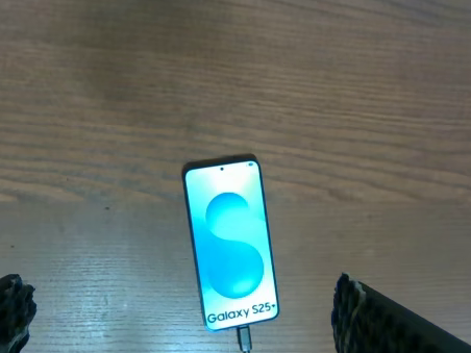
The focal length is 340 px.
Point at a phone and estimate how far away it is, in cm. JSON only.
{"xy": [228, 224], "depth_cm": 31.9}
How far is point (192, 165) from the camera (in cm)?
32.3
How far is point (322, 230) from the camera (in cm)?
34.4
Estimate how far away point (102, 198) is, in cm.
31.1
